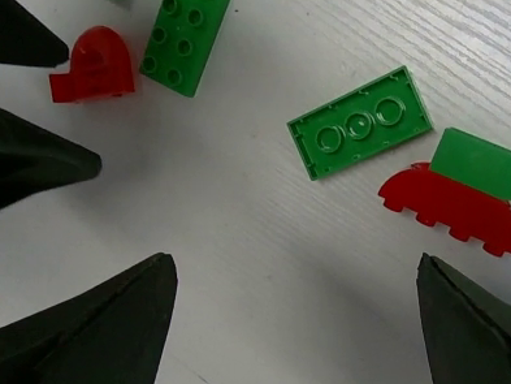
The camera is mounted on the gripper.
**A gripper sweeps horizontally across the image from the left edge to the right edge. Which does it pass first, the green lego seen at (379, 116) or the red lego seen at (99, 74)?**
the red lego

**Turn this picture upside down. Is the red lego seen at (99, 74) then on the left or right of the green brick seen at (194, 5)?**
right

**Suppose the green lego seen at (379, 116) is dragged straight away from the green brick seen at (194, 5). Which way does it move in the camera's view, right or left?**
right

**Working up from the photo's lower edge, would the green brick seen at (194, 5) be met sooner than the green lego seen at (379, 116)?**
no

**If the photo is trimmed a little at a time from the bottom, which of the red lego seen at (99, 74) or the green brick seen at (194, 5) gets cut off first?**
the red lego

